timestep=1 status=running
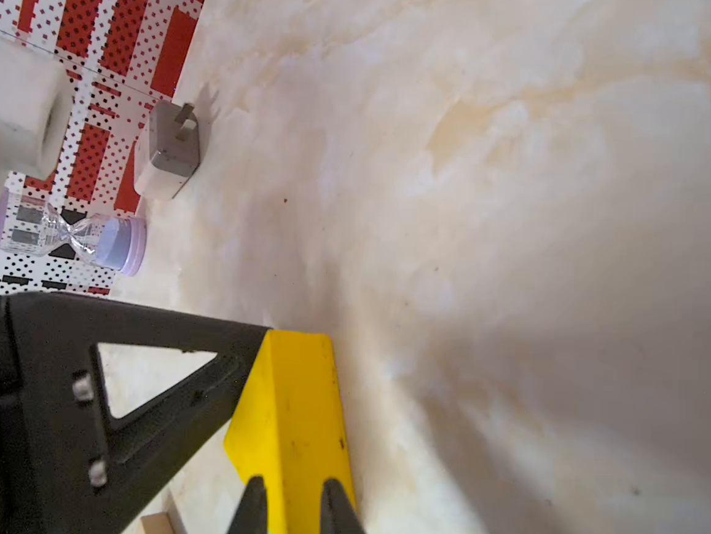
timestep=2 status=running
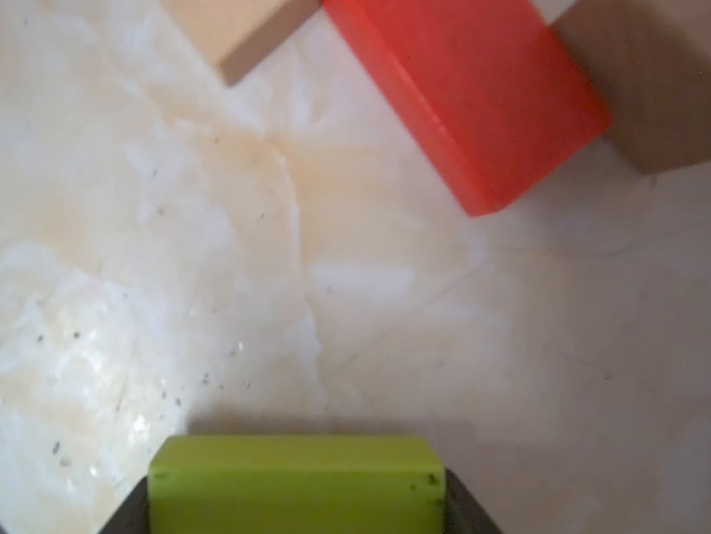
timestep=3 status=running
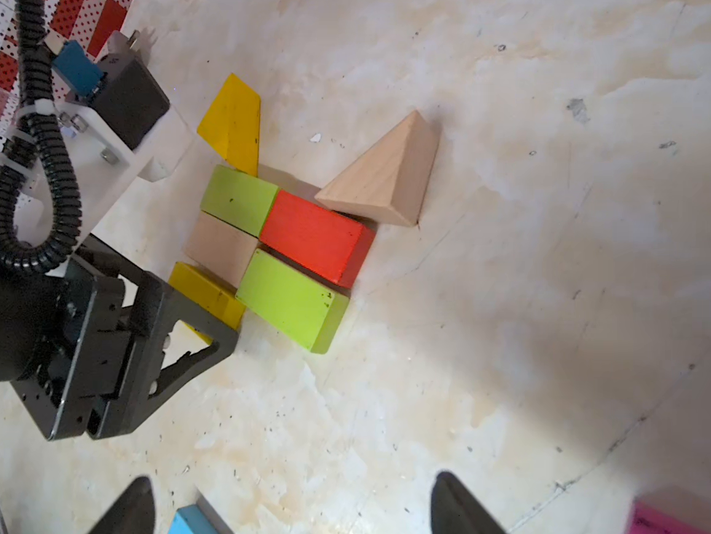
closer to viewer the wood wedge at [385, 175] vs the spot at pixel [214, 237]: wood wedge at [385, 175]
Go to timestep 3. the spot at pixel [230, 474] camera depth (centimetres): 22.1
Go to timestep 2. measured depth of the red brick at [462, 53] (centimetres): 8.9
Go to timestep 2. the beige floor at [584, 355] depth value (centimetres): 10.9
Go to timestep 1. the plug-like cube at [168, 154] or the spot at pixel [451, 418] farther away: plug-like cube at [168, 154]
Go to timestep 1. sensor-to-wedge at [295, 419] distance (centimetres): 12.3
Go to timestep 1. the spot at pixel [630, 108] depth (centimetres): 10.1
